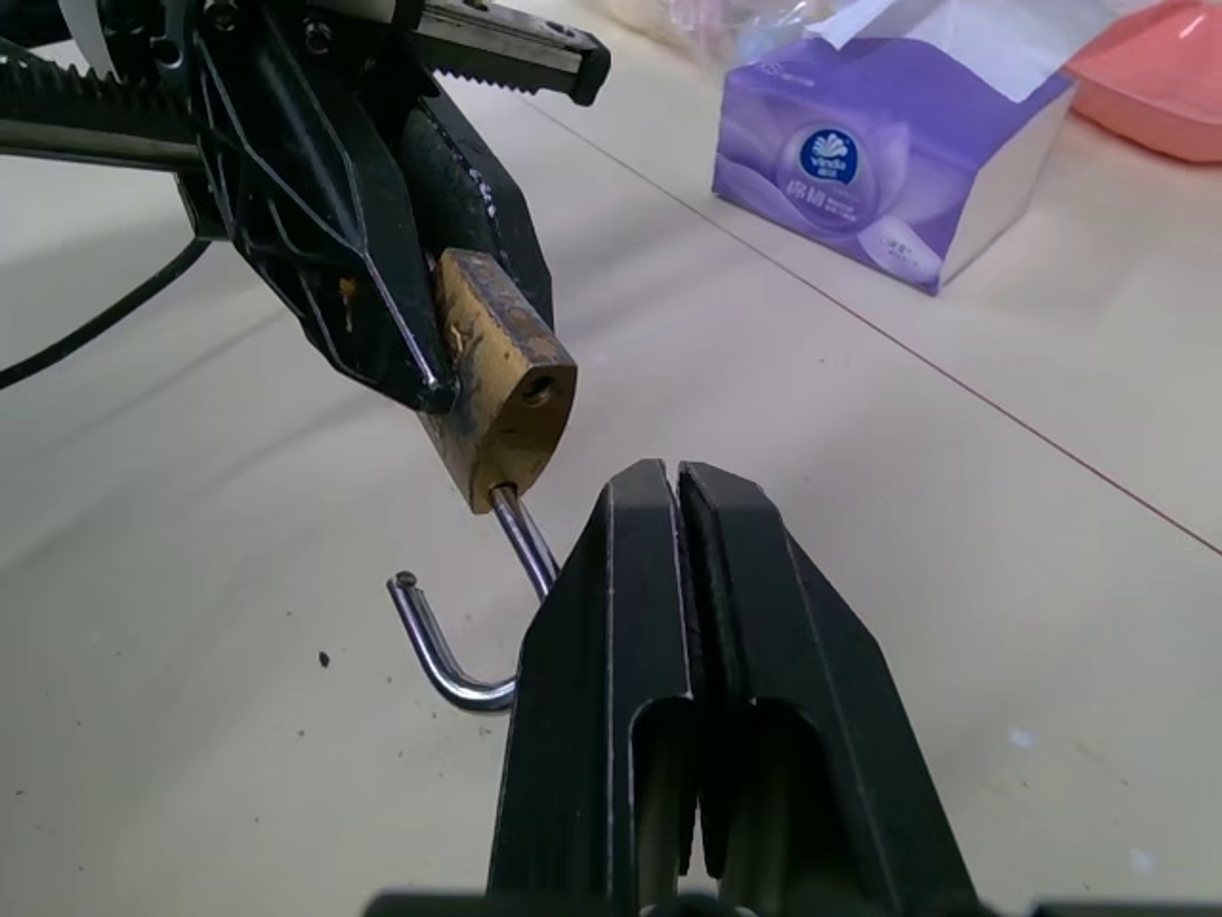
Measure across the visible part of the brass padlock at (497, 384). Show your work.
Actual size ~ 3.1 cm
Endpoints: (480, 513), (512, 281)
Apparent size = sqrt((512 - 480)**2 + (513 - 281)**2) = 234 px
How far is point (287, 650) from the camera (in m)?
0.208
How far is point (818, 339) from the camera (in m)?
0.289
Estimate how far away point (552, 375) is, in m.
0.089
